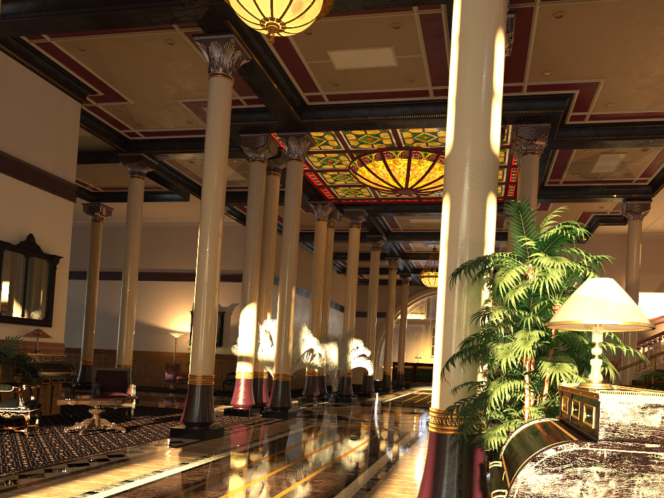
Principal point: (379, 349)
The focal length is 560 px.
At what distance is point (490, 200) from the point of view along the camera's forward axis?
3534 mm

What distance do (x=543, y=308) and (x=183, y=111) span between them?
1102cm

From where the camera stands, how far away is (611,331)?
2449 millimetres

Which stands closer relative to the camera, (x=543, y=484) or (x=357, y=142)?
(x=543, y=484)

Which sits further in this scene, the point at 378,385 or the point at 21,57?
the point at 378,385

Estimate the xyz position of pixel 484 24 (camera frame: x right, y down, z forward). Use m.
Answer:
(0.65, -2.03, 3.53)

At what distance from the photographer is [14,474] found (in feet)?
17.4

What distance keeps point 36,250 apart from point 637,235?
14.1 meters

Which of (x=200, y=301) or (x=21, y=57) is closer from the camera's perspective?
(x=200, y=301)

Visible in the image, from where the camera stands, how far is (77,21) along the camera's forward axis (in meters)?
8.07

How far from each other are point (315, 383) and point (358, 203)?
5.71m

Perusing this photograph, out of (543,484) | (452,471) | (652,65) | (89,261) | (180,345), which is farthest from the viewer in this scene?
(180,345)

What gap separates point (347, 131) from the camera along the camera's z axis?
12192 millimetres

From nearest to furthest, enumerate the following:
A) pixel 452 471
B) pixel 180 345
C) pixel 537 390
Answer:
pixel 537 390 → pixel 452 471 → pixel 180 345

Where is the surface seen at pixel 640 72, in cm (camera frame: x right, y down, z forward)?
(432, -458, 934)

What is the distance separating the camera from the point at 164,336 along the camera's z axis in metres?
21.3

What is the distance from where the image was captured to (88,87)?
10653mm

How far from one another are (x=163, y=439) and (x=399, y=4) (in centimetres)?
664

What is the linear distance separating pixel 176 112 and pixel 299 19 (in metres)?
7.20

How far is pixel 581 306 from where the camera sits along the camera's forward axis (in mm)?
2181

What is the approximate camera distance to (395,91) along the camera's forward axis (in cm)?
1026

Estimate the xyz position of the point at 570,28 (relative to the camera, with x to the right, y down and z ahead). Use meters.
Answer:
(2.77, -4.68, 8.23)

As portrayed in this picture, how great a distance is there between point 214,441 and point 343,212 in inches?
423
